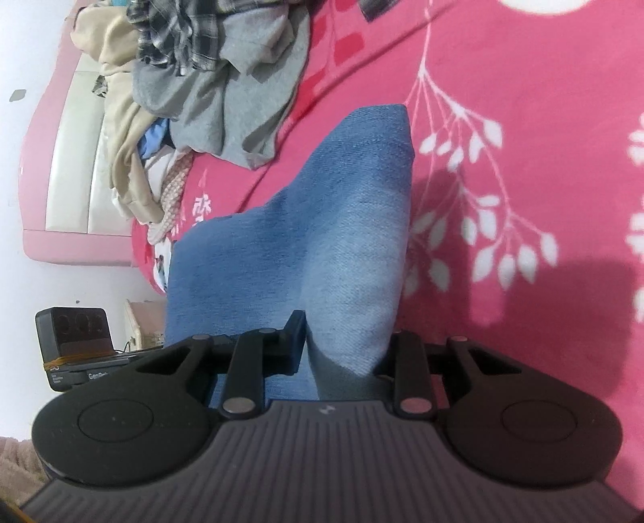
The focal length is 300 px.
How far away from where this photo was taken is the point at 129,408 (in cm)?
4.9

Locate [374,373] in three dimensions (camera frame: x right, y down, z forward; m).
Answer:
(0.017, 0.039, 0.092)

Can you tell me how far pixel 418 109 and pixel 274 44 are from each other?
0.236m

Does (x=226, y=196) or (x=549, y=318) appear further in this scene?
(x=226, y=196)

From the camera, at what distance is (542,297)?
15.4cm

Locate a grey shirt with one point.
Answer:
(241,93)

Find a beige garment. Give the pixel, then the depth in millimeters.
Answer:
(117, 100), 492 millimeters

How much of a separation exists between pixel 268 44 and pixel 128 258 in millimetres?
1015

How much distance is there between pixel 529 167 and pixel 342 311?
6.40 inches

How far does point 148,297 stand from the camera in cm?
109.7

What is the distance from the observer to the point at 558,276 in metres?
0.146

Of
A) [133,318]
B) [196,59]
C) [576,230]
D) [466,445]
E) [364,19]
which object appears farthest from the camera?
[133,318]

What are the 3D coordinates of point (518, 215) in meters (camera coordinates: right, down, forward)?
(0.129, -0.024, 0.169)

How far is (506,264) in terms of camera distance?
17.5cm

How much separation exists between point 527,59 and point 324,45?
25.1 centimetres

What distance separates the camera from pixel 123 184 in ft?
1.920

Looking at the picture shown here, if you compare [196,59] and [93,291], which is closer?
[196,59]

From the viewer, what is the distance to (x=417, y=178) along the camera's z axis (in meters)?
0.229

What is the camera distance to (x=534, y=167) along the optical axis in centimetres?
15.8

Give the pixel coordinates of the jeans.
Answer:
(314,241)
